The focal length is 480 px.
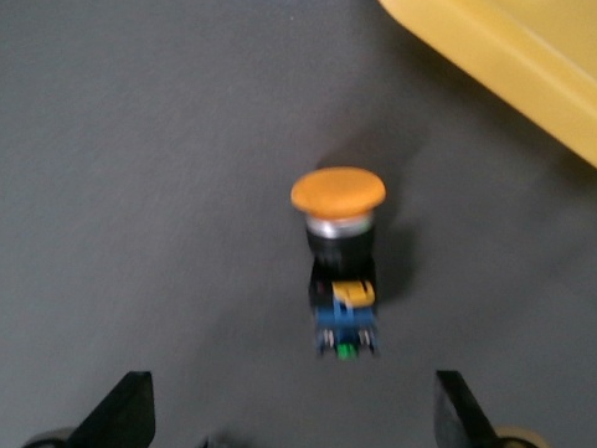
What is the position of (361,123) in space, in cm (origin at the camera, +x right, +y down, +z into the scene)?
(2.7, -4.3, 20.4)

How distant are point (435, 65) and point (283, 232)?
0.327 feet

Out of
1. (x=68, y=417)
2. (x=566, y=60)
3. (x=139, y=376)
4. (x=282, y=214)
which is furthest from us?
(x=68, y=417)

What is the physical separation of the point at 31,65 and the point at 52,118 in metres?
0.023

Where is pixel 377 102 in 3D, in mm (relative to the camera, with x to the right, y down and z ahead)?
(33, -51, 200)

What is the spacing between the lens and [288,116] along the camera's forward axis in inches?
8.11

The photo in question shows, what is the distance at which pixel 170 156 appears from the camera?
219 mm

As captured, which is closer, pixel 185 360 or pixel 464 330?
pixel 464 330

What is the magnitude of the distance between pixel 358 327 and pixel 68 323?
159mm

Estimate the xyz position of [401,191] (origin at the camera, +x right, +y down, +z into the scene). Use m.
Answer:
(0.046, -0.015, 0.215)

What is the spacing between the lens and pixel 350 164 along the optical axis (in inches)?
8.36

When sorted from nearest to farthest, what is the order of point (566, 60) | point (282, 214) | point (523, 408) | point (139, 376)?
1. point (139, 376)
2. point (566, 60)
3. point (282, 214)
4. point (523, 408)

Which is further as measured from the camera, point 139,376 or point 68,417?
point 68,417

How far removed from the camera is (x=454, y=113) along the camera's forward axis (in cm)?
19.9

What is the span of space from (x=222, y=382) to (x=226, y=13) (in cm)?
19.0

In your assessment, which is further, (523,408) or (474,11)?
(523,408)

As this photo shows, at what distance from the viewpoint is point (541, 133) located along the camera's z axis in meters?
0.199

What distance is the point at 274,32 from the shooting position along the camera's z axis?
193mm

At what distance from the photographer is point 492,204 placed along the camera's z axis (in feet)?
0.699

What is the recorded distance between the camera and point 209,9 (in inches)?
7.55

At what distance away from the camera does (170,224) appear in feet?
0.762

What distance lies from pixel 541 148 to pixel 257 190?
126mm

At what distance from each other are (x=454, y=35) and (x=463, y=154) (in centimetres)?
6.0
